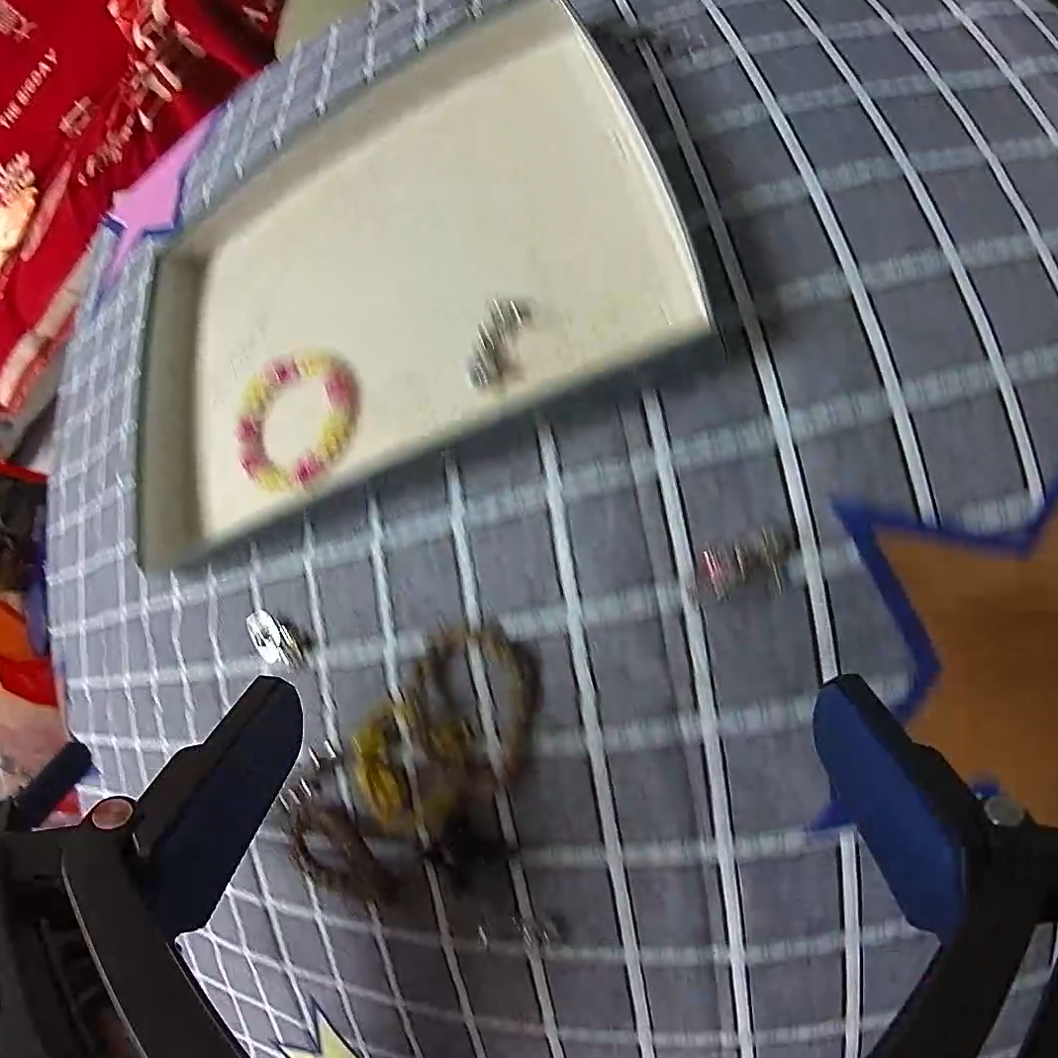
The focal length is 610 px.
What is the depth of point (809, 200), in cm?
18.4
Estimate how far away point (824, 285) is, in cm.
17.9
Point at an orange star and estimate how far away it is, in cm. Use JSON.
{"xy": [1030, 635], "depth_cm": 14.1}
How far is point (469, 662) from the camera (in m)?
0.21
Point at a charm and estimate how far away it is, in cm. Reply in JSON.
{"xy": [722, 568], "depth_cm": 18.2}
